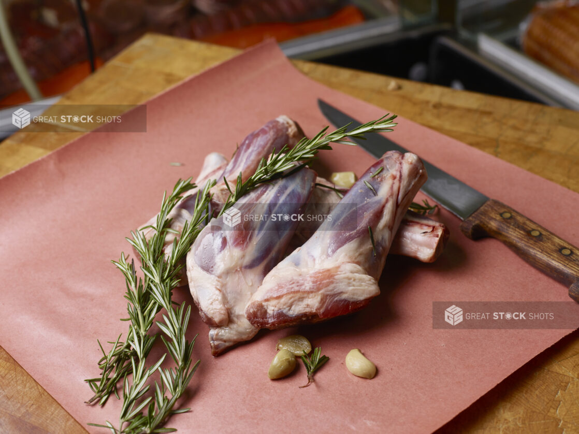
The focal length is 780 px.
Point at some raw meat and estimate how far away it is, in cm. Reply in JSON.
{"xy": [341, 250], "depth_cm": 64.9}
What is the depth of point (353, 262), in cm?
64.9
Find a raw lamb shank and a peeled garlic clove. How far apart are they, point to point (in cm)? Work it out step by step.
Raw lamb shank: pixel (244, 255), depth ~ 65.8 cm
Peeled garlic clove: pixel (294, 344), depth ~ 65.3 cm
Offset in the image plane ~ 8.5 cm
Depth offset = 65.8 - 65.3 = 0.5 cm
Total distance = sqrt(offset in the image plane**2 + depth offset**2) = sqrt(8.5**2 + 0.5**2) = 8.5 cm
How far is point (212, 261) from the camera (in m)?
0.654
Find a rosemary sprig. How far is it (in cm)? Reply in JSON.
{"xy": [303, 154], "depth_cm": 69.9}
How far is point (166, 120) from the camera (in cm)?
92.1
